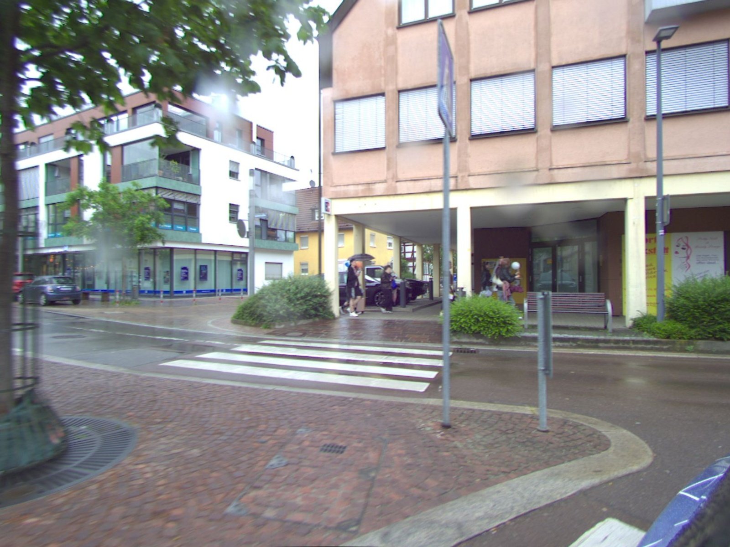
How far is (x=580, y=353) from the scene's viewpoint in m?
9.30

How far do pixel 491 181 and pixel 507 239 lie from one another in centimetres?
608

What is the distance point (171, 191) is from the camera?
85.8ft

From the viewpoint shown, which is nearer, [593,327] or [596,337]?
[596,337]

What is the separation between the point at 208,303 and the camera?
24.1m

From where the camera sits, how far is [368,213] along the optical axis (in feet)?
46.4

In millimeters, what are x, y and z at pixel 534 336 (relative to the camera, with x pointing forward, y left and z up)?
(9847, -3535, -1278)

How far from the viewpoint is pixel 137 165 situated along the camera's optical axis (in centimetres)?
2587

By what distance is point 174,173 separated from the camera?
26336 mm

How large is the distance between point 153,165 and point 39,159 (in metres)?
12.5

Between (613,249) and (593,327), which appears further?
(613,249)

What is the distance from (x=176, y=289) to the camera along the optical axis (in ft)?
88.4

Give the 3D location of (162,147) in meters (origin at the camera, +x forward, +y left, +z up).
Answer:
(4.48, 2.08, 1.24)

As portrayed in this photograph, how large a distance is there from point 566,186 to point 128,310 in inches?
672

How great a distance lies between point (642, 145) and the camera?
11.2 metres

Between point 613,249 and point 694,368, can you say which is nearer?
point 694,368

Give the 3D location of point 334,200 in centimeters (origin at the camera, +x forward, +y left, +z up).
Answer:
(1365, 95, 213)

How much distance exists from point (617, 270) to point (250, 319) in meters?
10.7

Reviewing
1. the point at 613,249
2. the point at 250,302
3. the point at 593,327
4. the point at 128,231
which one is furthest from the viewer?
the point at 128,231

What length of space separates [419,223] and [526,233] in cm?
413

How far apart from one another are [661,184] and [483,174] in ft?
12.8

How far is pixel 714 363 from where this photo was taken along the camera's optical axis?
8359mm

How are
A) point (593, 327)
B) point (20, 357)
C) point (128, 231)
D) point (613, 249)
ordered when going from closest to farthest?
1. point (20, 357)
2. point (593, 327)
3. point (613, 249)
4. point (128, 231)
